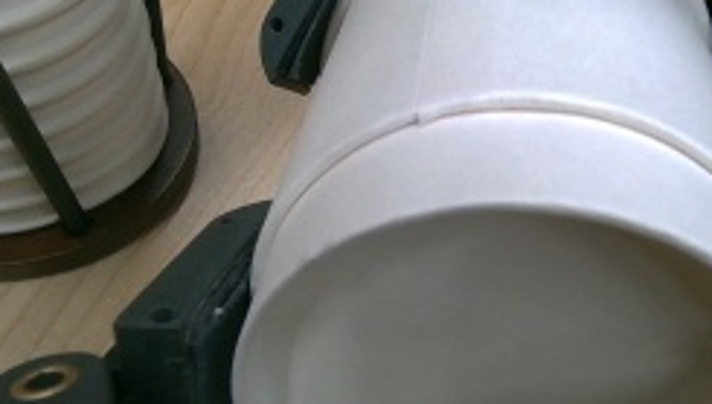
Find out if pixel (626, 158) is farther than 3.1 inches from the camera Answer: No
Find out if pixel (196, 65) is farther than 14 inches from the camera Answer: No
Find out if pixel (309, 172) is farther than 5 inches from the camera Answer: No
Find out if pixel (527, 236) is farther than 4 inches from the camera Answer: No
Find out if pixel (536, 271) is farther than 1.6 inches from the camera Answer: Yes
Find out if pixel (684, 65) is farther than 5.6 inches from the camera Answer: No
